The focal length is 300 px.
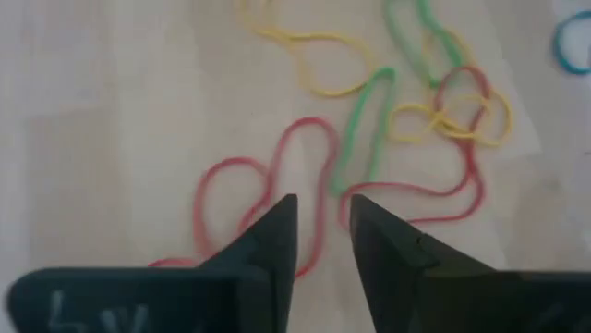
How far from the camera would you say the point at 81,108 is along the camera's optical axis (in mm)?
159

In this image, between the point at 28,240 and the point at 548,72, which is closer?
the point at 28,240

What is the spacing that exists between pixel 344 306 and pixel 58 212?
0.479 ft

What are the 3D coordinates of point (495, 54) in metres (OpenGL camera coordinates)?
(0.128, 0.072, -0.191)

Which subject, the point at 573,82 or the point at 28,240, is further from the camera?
the point at 573,82

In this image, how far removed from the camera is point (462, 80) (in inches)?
7.22

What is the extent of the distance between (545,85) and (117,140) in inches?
10.05

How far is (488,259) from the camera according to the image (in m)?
0.156

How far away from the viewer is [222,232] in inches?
5.86

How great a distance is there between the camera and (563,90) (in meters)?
0.188

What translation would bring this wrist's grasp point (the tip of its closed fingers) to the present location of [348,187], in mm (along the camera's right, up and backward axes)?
(18, 7, -51)

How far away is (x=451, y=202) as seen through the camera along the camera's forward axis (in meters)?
0.163

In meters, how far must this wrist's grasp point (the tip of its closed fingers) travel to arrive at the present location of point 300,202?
0.047

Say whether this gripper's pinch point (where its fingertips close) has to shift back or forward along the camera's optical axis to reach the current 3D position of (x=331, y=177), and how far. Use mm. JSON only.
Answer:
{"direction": "forward", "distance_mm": 51}

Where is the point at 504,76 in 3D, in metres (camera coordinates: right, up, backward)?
(0.132, 0.056, -0.187)

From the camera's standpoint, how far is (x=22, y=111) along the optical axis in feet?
0.511

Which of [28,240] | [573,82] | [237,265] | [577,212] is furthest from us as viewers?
[573,82]

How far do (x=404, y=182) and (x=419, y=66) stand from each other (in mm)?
75

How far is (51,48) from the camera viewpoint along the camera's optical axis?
0.166 m

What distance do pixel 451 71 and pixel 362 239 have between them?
0.143 metres

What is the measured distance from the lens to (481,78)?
0.185m

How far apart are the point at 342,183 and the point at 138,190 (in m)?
0.104

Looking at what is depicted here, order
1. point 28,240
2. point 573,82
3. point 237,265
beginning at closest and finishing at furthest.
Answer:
point 237,265, point 28,240, point 573,82

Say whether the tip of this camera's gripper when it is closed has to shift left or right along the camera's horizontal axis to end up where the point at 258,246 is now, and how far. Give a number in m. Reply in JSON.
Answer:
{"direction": "left", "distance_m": 0.019}

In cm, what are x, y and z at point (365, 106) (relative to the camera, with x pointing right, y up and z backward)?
(4.0, 3.4, -17.3)

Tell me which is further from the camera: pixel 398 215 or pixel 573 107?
pixel 573 107

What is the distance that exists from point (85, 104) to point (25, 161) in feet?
0.129
